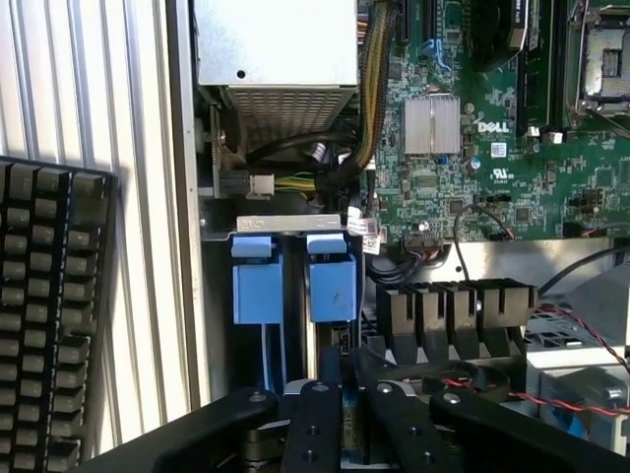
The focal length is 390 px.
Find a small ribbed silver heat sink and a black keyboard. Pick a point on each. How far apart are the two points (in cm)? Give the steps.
Small ribbed silver heat sink: pixel (431, 124), depth ~ 30.0 cm
Black keyboard: pixel (49, 314), depth ~ 28.4 cm
Offset across the image ~ 32.2 cm
Depth offset = 30.0 - 28.4 = 1.6 cm
Total distance = sqrt(offset across the image**2 + depth offset**2) = sqrt(32.2**2 + 1.6**2) = 32.2 cm
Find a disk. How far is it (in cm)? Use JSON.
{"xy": [332, 284], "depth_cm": 17.1}
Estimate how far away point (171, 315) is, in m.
0.33
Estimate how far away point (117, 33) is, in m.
0.30
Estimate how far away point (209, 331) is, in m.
0.16
